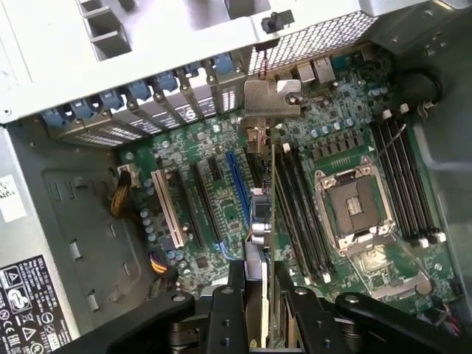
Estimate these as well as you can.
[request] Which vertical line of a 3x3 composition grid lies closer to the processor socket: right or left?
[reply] Right
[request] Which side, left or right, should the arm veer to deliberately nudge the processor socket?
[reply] Right
